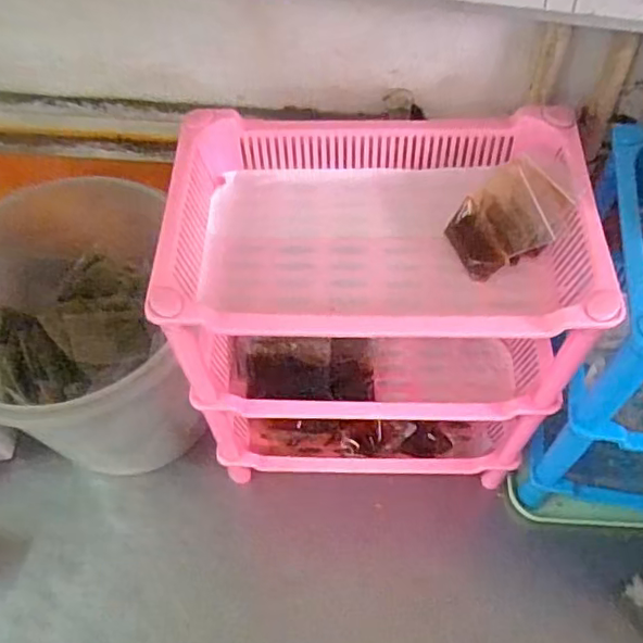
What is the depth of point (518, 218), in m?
0.46
